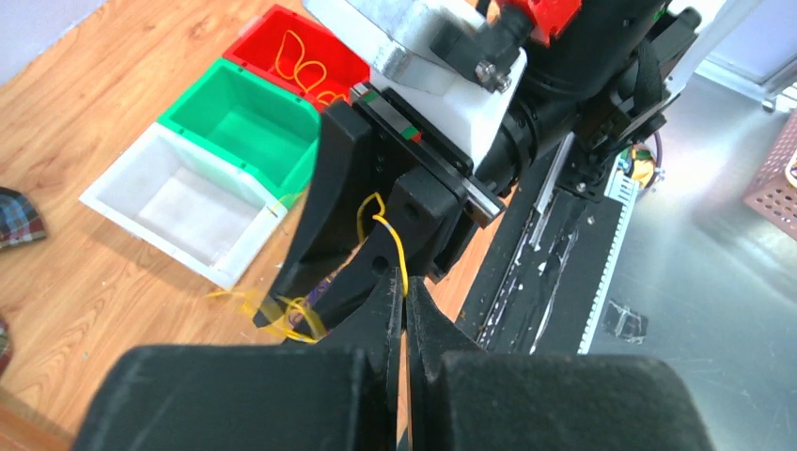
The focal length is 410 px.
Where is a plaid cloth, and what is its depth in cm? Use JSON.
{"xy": [21, 220], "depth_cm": 48.6}
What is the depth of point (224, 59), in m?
0.524
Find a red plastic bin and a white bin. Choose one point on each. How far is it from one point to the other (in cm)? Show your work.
Red plastic bin: pixel (253, 52), depth: about 56.4 cm
White bin: pixel (170, 192), depth: about 52.9 cm
Difference across the image: about 22.1 cm
Depth difference = 56.4 - 52.9 = 3.5 cm
Straight-line distance = sqrt(difference across the image^2 + depth difference^2) = sqrt(22.1^2 + 3.5^2) = 22.4 cm
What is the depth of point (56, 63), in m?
0.583
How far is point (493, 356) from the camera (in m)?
0.034
